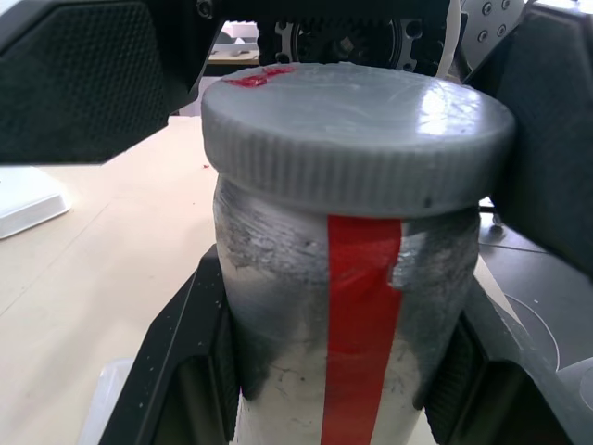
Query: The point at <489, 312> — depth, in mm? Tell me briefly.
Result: I'd say 63 mm.
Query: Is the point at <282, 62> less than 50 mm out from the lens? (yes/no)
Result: no
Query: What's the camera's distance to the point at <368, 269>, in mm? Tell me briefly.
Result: 54 mm, roughly.
